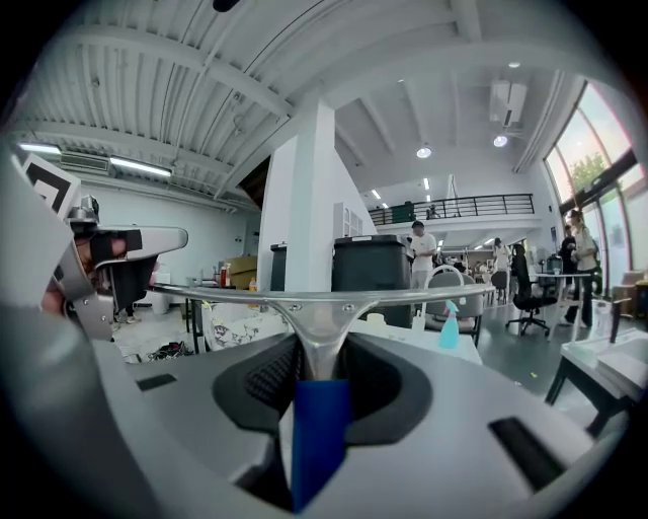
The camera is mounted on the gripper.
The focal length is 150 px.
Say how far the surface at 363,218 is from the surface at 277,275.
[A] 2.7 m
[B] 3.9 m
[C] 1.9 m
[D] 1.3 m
[A]
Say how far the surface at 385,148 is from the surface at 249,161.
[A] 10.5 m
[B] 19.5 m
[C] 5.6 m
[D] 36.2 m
[C]
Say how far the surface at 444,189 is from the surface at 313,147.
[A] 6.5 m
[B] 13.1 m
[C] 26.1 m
[A]
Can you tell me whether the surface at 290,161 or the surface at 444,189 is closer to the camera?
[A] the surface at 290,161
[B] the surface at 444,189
[A]
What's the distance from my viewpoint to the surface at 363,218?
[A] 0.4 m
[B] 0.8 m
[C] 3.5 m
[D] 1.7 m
[C]
